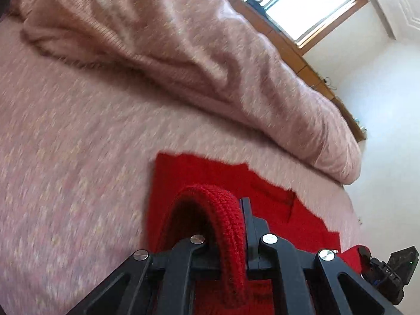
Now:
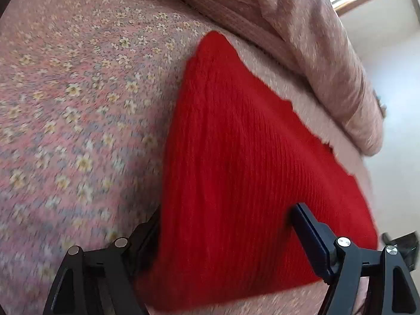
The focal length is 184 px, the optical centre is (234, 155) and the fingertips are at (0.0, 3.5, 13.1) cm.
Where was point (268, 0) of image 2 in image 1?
[218, 79]
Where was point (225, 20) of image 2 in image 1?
[189, 98]
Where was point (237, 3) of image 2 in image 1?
[195, 84]
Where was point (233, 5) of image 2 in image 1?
[192, 85]
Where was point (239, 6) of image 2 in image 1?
[197, 86]
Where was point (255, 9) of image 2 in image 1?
[210, 86]
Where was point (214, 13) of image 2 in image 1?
[178, 94]
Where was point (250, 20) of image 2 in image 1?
[208, 95]
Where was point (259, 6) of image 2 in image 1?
[212, 85]
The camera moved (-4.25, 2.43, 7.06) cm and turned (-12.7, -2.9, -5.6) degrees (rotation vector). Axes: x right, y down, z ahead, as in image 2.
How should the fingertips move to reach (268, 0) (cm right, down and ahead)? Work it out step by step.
Same point in image 1: (218, 79)
Lens distortion: too large to triangulate
Depth by eye ≈ 18.1 cm
Right of the camera ≈ 4.6 cm
Down from the camera ≈ -21.2 cm
From the fingertips = (right, down, depth) − fingertips = (4.6, -21.2, 18.1) − (0.0, 3.5, 13.1) = (4.6, -24.7, 5.0) cm
If I closed now, would that point be between the fingertips? no
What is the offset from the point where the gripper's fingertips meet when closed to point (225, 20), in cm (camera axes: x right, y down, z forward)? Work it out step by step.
Same point in image 1: (189, 98)
Lens distortion: too large to triangulate
Depth by eye ≈ 22.6 cm
Right of the camera ≈ -1.3 cm
Down from the camera ≈ -20.7 cm
From the fingertips = (right, down, depth) − fingertips = (-1.3, -20.7, 22.6) − (0.0, 3.5, 13.1) = (-1.3, -24.2, 9.5) cm
If I closed now, would that point be between the fingertips? no
